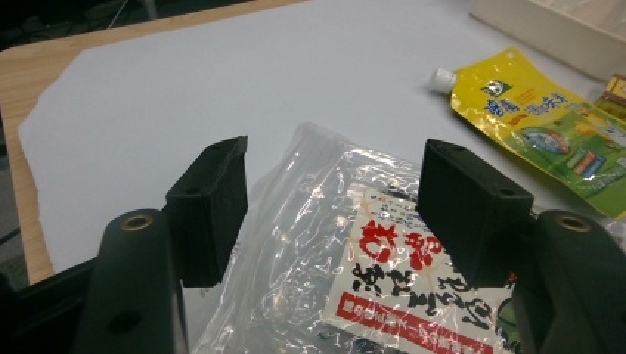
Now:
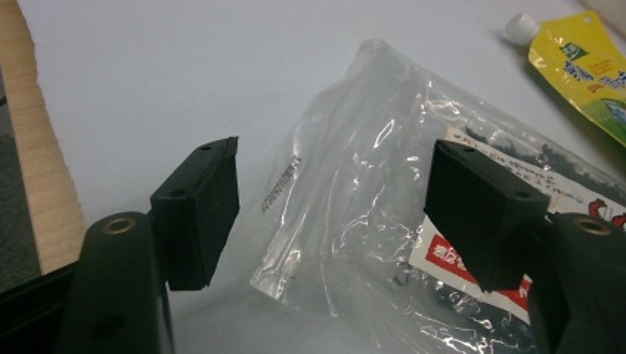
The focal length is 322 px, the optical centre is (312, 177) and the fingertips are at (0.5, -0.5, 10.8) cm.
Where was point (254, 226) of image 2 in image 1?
[197, 309]
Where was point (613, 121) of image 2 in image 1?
[532, 149]
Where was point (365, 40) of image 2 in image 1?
[299, 125]
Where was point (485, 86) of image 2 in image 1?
[411, 139]
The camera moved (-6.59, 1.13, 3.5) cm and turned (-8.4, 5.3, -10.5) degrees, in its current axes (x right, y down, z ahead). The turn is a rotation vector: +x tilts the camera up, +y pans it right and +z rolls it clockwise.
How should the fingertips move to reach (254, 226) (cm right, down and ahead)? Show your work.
Same point in image 1: (197, 309)
Lens distortion: small
Without the rotation = (197, 309) rotated by (8.4, -5.3, 10.5) degrees = (150, 236)
Parallax in x = 150 - 254 = -104 px
Pixels from centre = 150 - 312 = -162 px
Depth = (focal length · move right - pixels from centre · move ahead) / parallax = (322 · (-6.59) - (-162) · 3.5) / (-104) = (-2121.98 - (-567)) / (-104) = -1554.98 / (-104) = 15.0 cm
Right of the camera = (x - centre x) · depth / focal length = (254 - 312) · 15.0 / 322 = -2.7 cm
Down from the camera = (y - centre y) · depth / focal length = (226 - 177) · 15.0 / 322 = 2.3 cm
Offset = (right, down, depth) - fingertips = (-2.7, 2.3, 15.0) - (0.5, -0.5, 10.8) = (-3.2, 2.8, 4.2) cm
Between the fingers? no
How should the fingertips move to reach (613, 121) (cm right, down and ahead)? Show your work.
Same point in image 1: (532, 149)
Lens distortion: small
Without the rotation = (532, 149) rotated by (8.4, -5.3, 10.5) degrees = (499, 140)
Parallax in x = 499 - 613 = -114 px
Pixels from centre = 499 - 312 = 187 px
Depth = (focal length · move right - pixels from centre · move ahead) / parallax = (322 · (-6.59) - 187 · 3.5) / (-114) = (-2121.98 - 654.5) / (-114) = -2776.48 / (-114) = 24.4 cm
Right of the camera ≈ 23.0 cm
Down from the camera ≈ -4.3 cm
Offset = (right, down, depth) - fingertips = (23.0, -4.3, 24.4) - (0.5, -0.5, 10.8) = (22.5, -3.8, 13.6) cm
Between the fingers? no
